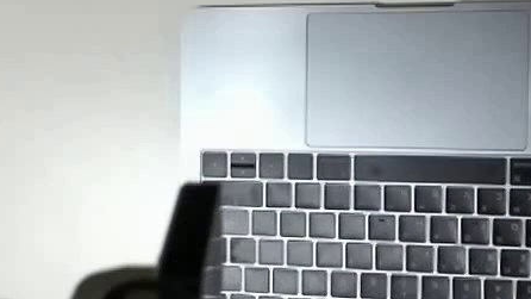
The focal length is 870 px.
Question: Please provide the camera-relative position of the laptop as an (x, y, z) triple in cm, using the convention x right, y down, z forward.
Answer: (8.4, 1.3, 54.0)

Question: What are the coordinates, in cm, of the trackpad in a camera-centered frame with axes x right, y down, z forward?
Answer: (7.5, -3.1, 54.3)

